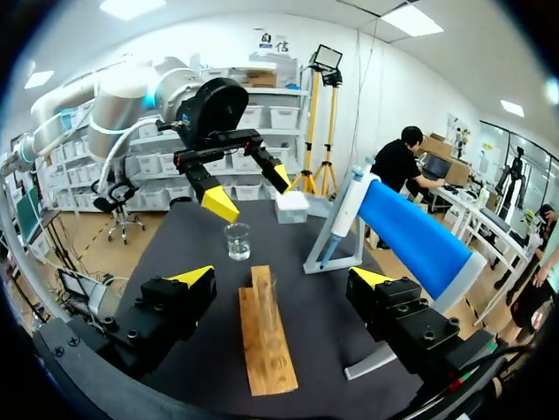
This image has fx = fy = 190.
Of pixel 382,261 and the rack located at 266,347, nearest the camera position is the rack located at 266,347.
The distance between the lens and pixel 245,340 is 273 millimetres.
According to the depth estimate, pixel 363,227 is 412 millimetres from the camera.
